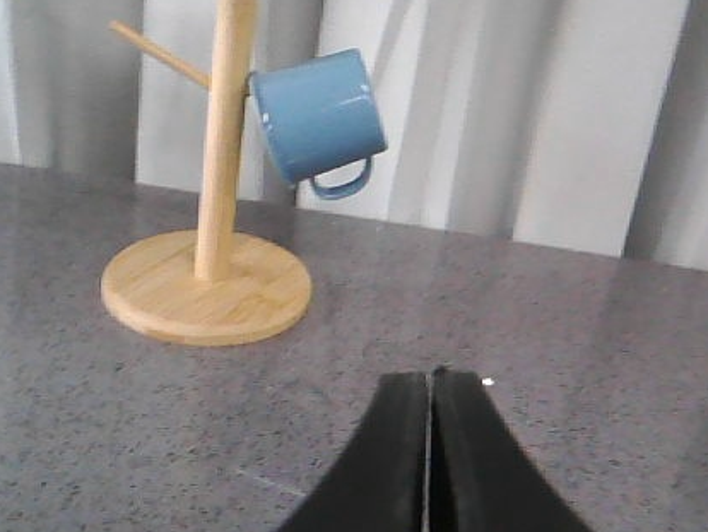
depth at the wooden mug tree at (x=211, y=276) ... 56 cm.
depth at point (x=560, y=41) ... 62 cm.
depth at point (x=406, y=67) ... 64 cm.
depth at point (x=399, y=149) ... 68 cm.
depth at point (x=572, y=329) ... 58 cm.
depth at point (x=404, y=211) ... 70 cm.
